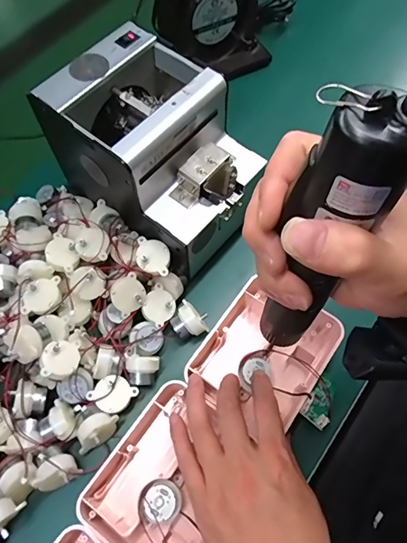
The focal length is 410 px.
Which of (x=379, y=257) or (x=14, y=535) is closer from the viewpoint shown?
(x=379, y=257)

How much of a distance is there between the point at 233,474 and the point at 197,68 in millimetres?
331

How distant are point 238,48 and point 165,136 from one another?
290mm

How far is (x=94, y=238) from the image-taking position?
0.386 meters

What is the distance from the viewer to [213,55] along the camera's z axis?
21.23 inches

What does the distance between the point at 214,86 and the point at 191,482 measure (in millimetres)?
317

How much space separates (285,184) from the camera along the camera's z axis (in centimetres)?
19.8

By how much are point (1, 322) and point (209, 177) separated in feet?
0.782

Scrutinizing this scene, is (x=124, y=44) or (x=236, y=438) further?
(x=124, y=44)

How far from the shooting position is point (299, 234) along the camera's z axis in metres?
0.170

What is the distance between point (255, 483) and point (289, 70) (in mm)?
553

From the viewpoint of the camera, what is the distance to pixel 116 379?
14.52 inches

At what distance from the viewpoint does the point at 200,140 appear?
1.329ft

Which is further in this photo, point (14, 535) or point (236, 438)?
point (14, 535)

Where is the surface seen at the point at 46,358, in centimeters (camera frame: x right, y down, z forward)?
(-13.2, 7.3, 34.5)

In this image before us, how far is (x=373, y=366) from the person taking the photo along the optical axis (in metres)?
0.258

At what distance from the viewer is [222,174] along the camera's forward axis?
0.379 m

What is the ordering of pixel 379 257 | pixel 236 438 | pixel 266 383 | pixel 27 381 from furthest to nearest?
pixel 27 381, pixel 266 383, pixel 236 438, pixel 379 257

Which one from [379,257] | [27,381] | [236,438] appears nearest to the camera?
[379,257]

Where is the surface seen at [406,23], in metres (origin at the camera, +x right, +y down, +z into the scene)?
(0.290, -0.353, 0.587)

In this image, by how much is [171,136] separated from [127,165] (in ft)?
0.161

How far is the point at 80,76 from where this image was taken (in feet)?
1.165

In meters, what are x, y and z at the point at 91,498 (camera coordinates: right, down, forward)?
(-0.090, 0.182, 0.328)
